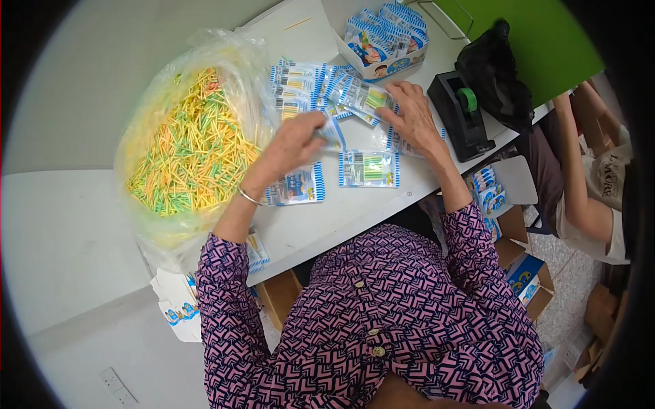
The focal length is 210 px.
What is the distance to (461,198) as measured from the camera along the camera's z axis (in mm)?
266

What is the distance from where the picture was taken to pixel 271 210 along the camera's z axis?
399 mm

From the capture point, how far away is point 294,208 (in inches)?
15.30

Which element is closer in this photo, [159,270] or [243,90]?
[243,90]

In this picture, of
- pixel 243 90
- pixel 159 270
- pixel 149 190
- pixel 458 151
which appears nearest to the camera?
pixel 458 151

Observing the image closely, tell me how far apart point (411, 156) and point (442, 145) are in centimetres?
7.4

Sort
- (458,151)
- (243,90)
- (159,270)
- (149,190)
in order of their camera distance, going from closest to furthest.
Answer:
(458,151), (243,90), (149,190), (159,270)

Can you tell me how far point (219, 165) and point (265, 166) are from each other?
0.174 metres

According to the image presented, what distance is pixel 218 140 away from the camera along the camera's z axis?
1.265 ft

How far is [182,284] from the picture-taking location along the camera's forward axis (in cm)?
46.8

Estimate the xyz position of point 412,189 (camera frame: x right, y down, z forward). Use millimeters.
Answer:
(162, -37, 340)

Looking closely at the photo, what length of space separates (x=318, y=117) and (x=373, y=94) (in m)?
0.129

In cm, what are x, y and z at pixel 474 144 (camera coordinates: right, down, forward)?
(25.4, -10.9, 26.1)

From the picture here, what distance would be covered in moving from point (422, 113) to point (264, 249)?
1.240 feet

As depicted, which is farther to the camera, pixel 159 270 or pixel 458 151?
pixel 159 270

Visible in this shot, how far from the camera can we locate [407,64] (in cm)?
28.5

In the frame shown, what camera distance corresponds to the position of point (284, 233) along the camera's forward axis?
40.1 centimetres

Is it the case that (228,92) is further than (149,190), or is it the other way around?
(149,190)

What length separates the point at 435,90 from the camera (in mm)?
277

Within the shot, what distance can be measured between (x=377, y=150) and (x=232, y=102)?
29.3 cm

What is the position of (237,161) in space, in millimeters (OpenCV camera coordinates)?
(-169, -103, 399)

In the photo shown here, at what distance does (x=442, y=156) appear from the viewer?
0.259 meters

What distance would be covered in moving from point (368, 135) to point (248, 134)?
23.0 centimetres
